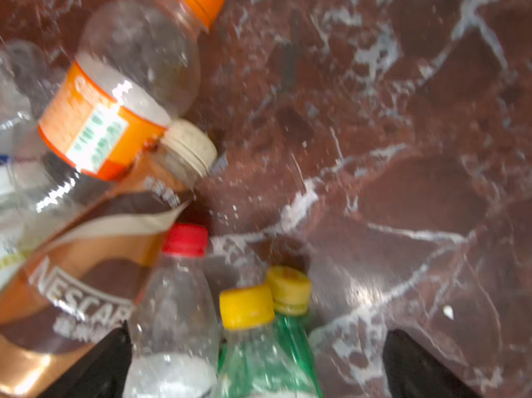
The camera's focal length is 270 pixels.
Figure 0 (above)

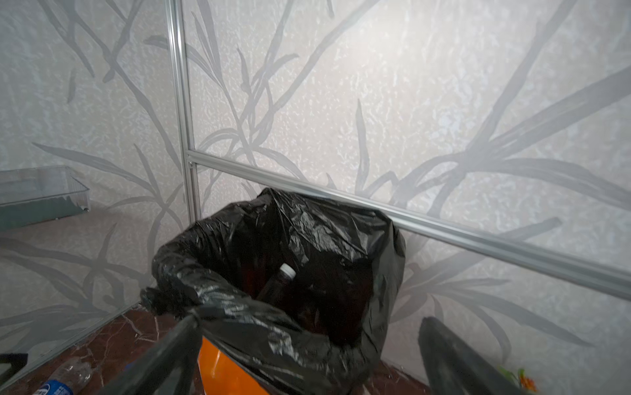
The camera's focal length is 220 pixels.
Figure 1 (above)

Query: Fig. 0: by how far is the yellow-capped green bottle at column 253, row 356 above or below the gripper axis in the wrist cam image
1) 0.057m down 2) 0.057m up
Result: 1)
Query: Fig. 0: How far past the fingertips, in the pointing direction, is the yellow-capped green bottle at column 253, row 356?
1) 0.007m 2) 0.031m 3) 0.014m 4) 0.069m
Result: 2)
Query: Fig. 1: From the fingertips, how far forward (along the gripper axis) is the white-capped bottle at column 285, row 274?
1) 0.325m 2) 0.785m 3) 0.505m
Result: 1)
